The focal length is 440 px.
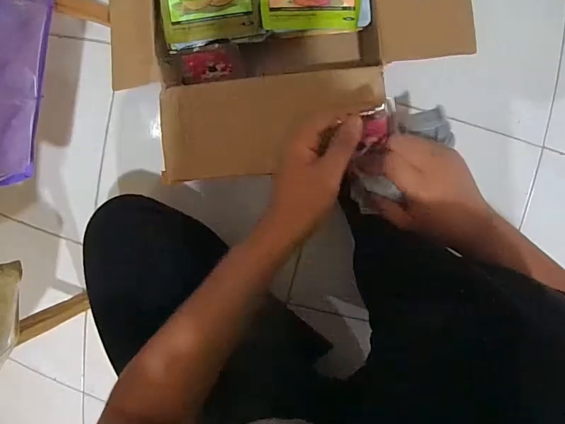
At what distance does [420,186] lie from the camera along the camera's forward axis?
0.351 m

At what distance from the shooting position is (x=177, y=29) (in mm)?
443

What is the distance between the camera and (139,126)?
557 millimetres

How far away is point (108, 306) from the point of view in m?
0.456

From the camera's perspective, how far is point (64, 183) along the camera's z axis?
59.1 cm

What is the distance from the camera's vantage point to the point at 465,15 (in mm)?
358

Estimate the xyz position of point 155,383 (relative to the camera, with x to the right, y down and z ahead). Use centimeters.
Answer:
(-10.4, 14.7, 33.7)

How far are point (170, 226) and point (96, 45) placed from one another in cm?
28.2

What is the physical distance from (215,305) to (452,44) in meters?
0.321

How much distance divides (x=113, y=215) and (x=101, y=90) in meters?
0.201

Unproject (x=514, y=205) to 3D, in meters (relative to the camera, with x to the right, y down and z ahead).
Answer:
(0.329, -0.002, 0.554)

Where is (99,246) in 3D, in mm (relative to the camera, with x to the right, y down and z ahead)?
(-206, 42, 462)

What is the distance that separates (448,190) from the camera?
352 millimetres

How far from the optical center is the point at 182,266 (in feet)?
1.585

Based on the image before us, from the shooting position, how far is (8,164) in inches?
15.73
